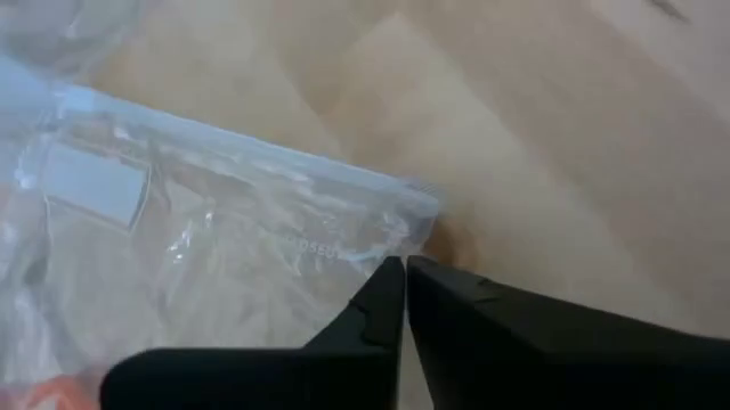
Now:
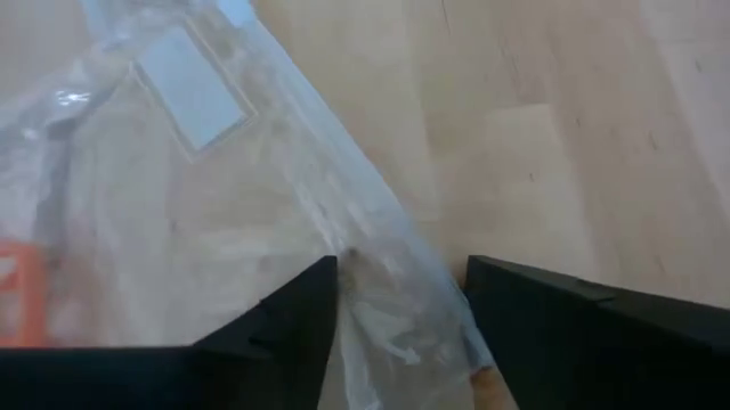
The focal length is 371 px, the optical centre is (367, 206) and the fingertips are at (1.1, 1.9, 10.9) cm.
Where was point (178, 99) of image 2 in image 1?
[94, 199]
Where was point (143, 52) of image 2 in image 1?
[46, 182]
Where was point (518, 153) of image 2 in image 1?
[391, 70]
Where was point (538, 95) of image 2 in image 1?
[384, 9]
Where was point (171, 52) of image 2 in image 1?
[67, 169]
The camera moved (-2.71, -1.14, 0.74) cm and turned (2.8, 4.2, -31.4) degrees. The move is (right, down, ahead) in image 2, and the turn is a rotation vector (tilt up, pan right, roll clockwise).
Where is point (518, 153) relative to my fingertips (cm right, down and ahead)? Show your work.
Match in image 1: (391, 70)
Lens distortion: small
Without the rotation = (391, 70) rotated by (-2.8, -4.2, 31.4) degrees = (426, 115)
Shift in x = 426 - 518 = -92 px
Pixels from centre = 426 - 367 = 59 px
Depth = (focal length * move right - pixels from centre * move ahead) / shift = (371 * (-2.71) - 59 * 0.74) / (-92) = (-1005.41 - 43.66) / (-92) = -1049.07 / (-92) = 11.4 cm
Right of the camera = (x - centre x) * depth / focal length = (518 - 367) * 11.4 / 371 = 4.6 cm
Down from the camera = (y - centre y) * depth / focal length = (153 - 206) * 11.4 / 371 = -1.6 cm
From the fingertips = (right, down, depth) - fingertips = (4.6, -1.6, 11.4) - (1.1, 1.9, 10.9) = (3.5, -3.5, 0.5) cm
Between the fingers? no
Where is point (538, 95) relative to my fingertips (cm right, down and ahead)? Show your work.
Match in image 1: (384, 9)
Lens distortion: small
Without the rotation = (384, 9) rotated by (-2.8, -4.2, 31.4) degrees = (450, 62)
Shift in x = 450 - 538 = -88 px
Pixels from centre = 450 - 367 = 83 px
Depth = (focal length * move right - pixels from centre * move ahead) / shift = (371 * (-2.71) - 83 * 0.74) / (-88) = (-1005.41 - 61.42) / (-88) = -1066.83 / (-88) = 12.1 cm
Right of the camera = (x - centre x) * depth / focal length = (538 - 367) * 12.1 / 371 = 5.6 cm
Down from the camera = (y - centre y) * depth / focal length = (95 - 206) * 12.1 / 371 = -3.6 cm
From the fingertips = (right, down, depth) - fingertips = (5.6, -3.6, 12.1) - (1.1, 1.9, 10.9) = (4.5, -5.5, 1.2) cm
Between the fingers? no
